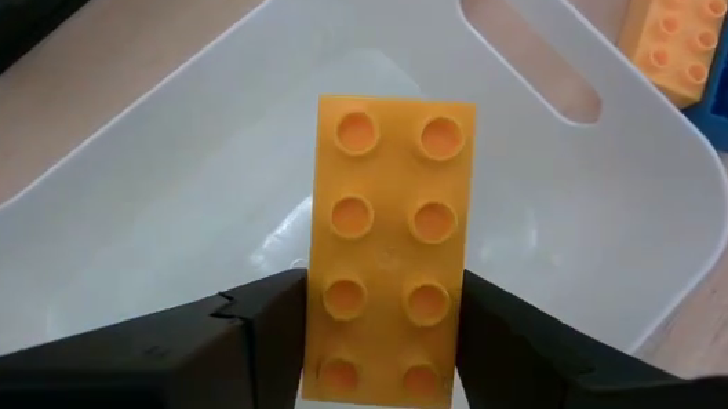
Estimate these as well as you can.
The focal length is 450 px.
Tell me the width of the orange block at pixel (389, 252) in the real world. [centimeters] 3 cm
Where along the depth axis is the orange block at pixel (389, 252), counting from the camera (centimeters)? 9 cm
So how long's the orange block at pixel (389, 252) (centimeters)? 6 cm
